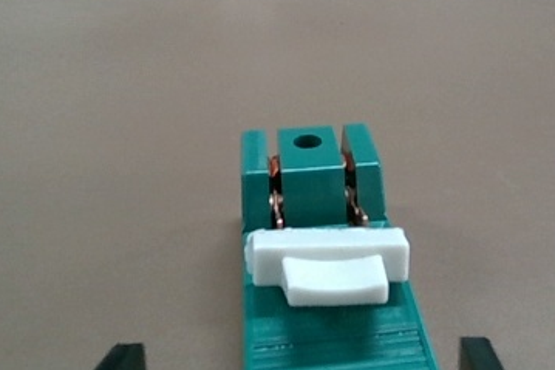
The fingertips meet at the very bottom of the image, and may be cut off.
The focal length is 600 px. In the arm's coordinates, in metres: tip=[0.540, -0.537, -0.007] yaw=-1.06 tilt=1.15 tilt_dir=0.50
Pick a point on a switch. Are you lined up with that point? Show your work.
Switch: at (333, 349)
Where the gripper would land if it went straight down: (304, 358)
Gap right in the image ≈ 0.008 m
Gap up in the image ≈ -0.023 m
Image right, in the arm's axes = (cos(yaw), sin(yaw)) = (cos(-1.06), sin(-1.06)) = (0.489, -0.872)
Image up, in the arm's axes = (-sin(yaw), cos(yaw)) = (0.872, 0.489)
Move = gap right × image right + gap up × image up = 0.008 × (0.489, -0.872) + (-0.023) × (0.872, 0.489) = (-0.016, -0.018) m
Goal = tip + move = (0.540, -0.537) + (-0.016, -0.018) = (0.524, -0.555) m
Length of the move = √((-0.016)² + (-0.018)²) = 0.024 m
Lined up (within 0.02 m)? 0.024 ≥ 0.02, so no
